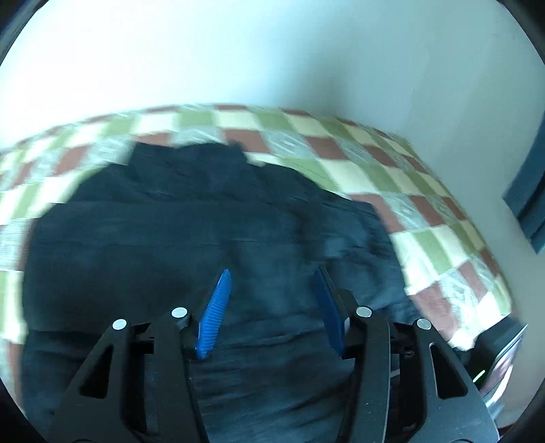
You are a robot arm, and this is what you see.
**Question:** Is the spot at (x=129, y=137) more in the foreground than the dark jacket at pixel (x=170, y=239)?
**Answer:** no

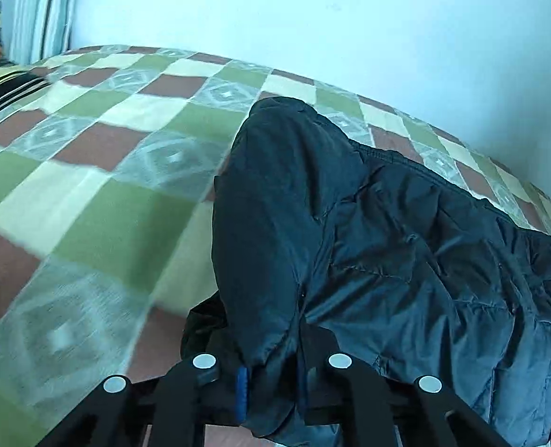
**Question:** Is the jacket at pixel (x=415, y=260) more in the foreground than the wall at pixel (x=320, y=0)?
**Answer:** yes

